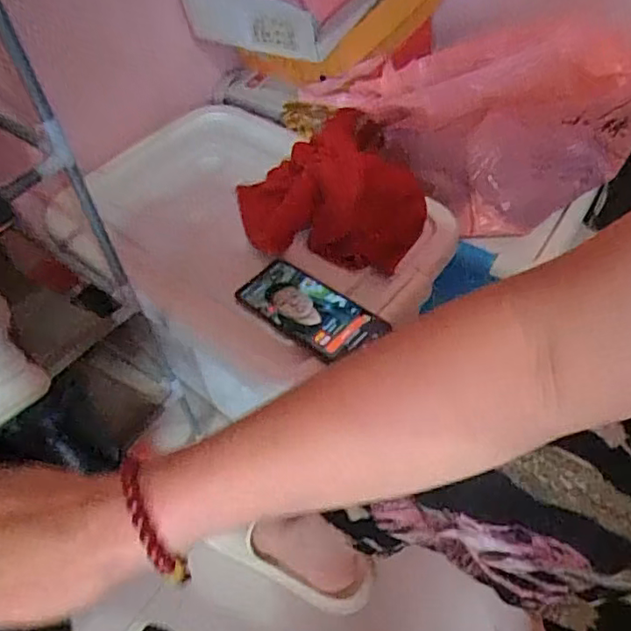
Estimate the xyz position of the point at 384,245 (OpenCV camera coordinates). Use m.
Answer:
(0.084, -0.085, 0.727)

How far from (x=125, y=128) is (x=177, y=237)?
15.10 inches

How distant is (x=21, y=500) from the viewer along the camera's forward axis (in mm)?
280

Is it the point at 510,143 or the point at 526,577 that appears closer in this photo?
the point at 526,577

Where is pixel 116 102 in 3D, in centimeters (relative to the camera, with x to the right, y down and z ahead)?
(-32.4, -34.7, 97.1)

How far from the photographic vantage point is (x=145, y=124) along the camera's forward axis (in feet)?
3.33

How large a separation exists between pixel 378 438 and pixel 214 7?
730 millimetres

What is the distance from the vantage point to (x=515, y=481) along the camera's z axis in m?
0.34

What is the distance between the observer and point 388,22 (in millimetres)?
934

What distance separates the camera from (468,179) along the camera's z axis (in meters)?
0.79

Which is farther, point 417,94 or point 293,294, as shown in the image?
point 417,94

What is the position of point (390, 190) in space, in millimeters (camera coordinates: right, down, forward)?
(92, -153, 730)

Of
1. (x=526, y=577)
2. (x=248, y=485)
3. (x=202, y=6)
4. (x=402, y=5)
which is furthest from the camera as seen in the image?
(x=402, y=5)

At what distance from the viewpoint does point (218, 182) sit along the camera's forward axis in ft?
2.62

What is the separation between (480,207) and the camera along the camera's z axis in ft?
2.65

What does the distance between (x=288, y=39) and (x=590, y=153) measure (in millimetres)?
430

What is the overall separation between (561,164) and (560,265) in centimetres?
58.4

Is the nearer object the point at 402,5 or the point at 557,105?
the point at 557,105

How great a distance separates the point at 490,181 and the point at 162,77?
539mm

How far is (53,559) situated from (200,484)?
6.9 centimetres

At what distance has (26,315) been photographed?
58.7 cm

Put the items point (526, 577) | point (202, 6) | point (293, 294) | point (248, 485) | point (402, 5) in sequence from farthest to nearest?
point (402, 5) > point (202, 6) > point (293, 294) > point (526, 577) > point (248, 485)

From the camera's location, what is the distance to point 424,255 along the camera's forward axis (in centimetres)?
70.1
